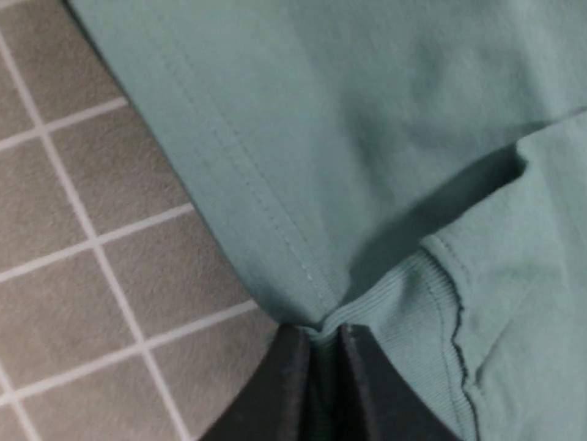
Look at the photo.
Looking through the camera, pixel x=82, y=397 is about 192 millimeters away.
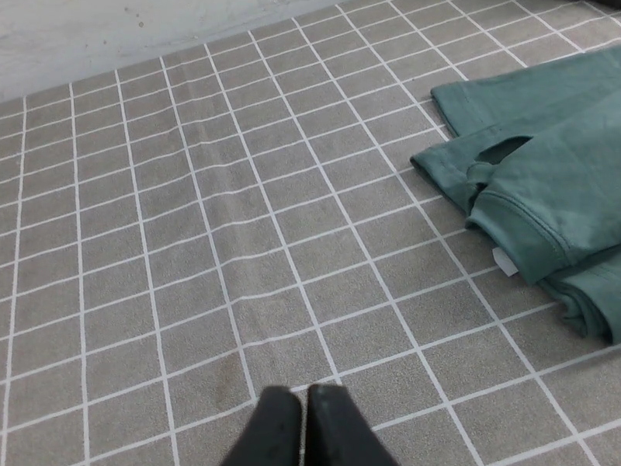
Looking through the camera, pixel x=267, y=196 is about 518 millimeters away.
